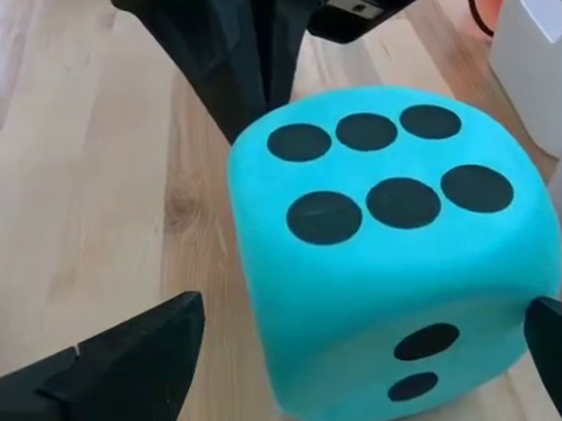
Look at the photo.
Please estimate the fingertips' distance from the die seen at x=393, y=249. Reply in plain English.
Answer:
The gap from the gripper tips to the die seen at x=393, y=249 is around 0.024 m.
